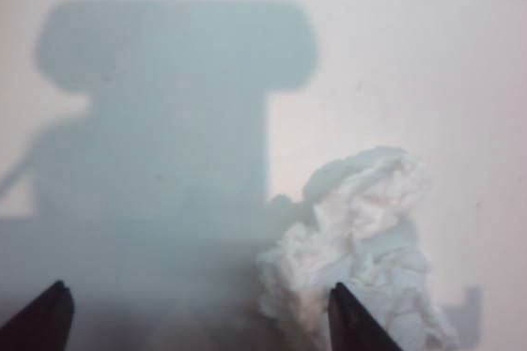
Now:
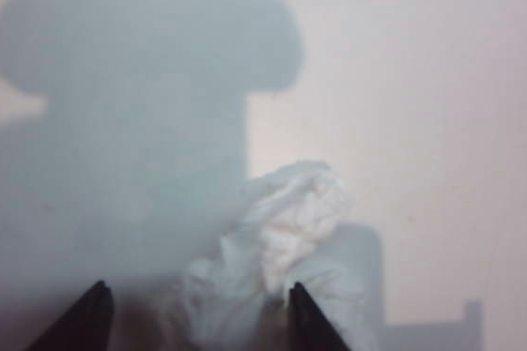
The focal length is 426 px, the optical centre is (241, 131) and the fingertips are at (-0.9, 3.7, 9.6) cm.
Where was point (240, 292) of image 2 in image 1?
[328, 255]
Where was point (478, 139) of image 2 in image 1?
out of view
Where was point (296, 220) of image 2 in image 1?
[385, 192]
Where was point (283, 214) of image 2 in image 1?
[372, 188]
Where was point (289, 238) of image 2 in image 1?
[377, 209]
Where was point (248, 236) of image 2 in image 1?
[339, 206]
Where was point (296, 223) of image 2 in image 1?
[385, 196]
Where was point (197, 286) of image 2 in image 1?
[298, 244]
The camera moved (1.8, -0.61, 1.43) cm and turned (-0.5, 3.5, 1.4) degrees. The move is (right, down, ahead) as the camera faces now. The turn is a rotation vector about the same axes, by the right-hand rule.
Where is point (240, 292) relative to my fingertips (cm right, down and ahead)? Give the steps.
In image 1: (328, 255)
Lens distortion: small
With the camera's turn undone = (328, 255) rotated by (0.5, -3.5, -1.4) degrees = (304, 248)
Disparity in x = 304 - 240 = 64 px
Pixels from centre = 304 - 241 = 63 px
Depth = (focal length · move right - pixels from centre · move ahead) / disparity = (426 · 1.8 - 63 · 1.43) / 64 = (766.8 - 90.09) / 64 = 676.71 / 64 = 10.6 cm
Right of the camera = (x - centre x) · depth / focal length = (240 - 241) · 10.6 / 426 = 0.0 cm
Down from the camera = (y - centre y) · depth / focal length = (292 - 131) · 10.6 / 426 = 4.0 cm
From the fingertips = (right, down, depth) - fingertips = (0.0, 4.0, 10.6) - (-0.9, 3.7, 9.6) = (0.9, 0.3, 1.0) cm
Between the fingers? maybe
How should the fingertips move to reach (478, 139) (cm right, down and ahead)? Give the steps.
In image 1: out of view, so can't triangulate
Depth ≈ 12.4 cm
Right of the camera = (x - centre x) · depth / focal length = (478 - 241) · 12.4 / 426 = 6.9 cm
Down from the camera = (y - centre y) · depth / focal length = (139 - 131) · 12.4 / 426 = 0.2 cm
From the fingertips = (right, down, depth) - fingertips = (6.9, 0.2, 12.4) - (-0.9, 3.7, 9.6) = (7.8, -3.5, 2.8) cm
Between the fingers? no
